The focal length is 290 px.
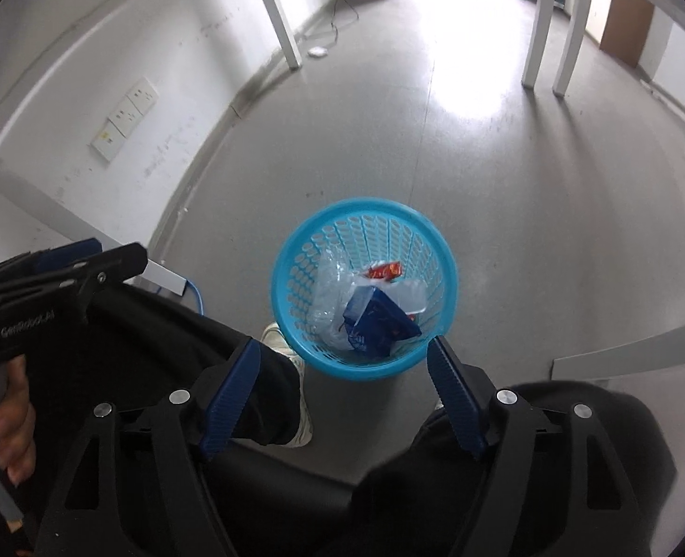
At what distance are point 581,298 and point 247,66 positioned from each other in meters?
1.41

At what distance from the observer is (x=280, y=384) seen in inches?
17.40

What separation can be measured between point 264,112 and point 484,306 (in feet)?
3.32

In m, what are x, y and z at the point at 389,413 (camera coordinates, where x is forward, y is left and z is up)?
(0.558, -0.099, -0.284)

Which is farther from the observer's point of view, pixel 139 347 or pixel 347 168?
pixel 347 168

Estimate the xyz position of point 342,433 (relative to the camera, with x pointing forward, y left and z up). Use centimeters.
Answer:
(55.9, 0.0, -33.4)

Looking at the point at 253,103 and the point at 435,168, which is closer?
the point at 435,168

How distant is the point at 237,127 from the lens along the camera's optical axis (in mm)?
957

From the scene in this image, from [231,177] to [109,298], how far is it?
78.5cm

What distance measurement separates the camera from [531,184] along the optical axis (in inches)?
26.16

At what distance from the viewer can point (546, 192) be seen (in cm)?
64.8

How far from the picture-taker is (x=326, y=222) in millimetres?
466

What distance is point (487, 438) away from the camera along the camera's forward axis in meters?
0.06

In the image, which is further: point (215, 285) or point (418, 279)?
point (215, 285)

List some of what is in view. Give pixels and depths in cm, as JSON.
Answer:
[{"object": "red wrapper", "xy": [383, 270], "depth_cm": 55.5}, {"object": "dark blue packet", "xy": [369, 321], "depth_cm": 43.5}]

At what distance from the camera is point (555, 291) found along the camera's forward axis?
563mm

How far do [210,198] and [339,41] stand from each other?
40.91 inches

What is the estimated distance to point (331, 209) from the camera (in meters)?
0.45
